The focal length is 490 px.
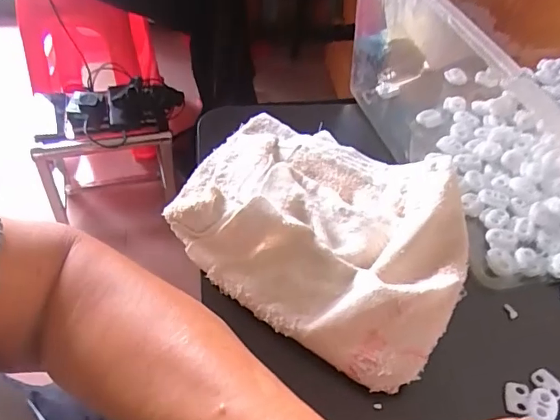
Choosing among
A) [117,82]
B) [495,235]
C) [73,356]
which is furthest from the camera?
[117,82]

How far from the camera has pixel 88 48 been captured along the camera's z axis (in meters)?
1.480

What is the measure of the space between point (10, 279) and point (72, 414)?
0.701ft

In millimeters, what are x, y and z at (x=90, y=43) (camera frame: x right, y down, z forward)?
(-566, -497, 1442)

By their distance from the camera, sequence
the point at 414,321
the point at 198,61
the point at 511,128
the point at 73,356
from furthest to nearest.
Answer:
the point at 198,61, the point at 511,128, the point at 414,321, the point at 73,356

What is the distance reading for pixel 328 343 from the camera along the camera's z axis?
29.5 cm

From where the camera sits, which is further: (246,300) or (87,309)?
(246,300)

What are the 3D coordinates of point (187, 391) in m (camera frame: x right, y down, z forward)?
(-0.043, 0.085, 0.222)

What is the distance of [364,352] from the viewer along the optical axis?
291 mm

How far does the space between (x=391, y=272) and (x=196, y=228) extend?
0.425ft

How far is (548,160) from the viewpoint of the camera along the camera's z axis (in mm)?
432

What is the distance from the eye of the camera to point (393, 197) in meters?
0.379

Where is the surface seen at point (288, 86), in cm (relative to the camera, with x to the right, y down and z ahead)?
(2.1, -38.5, 157.8)

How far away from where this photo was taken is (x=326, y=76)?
1.539 meters

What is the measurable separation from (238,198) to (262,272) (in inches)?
2.78

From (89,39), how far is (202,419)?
145.8 centimetres

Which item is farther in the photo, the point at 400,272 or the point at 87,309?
the point at 400,272

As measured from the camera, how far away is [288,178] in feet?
1.196

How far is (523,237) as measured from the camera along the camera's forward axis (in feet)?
1.272

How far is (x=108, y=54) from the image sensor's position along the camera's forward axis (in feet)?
4.743

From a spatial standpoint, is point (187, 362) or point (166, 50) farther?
point (166, 50)

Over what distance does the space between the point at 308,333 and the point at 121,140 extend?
0.896 meters

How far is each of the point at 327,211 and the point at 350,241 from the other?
0.030 meters
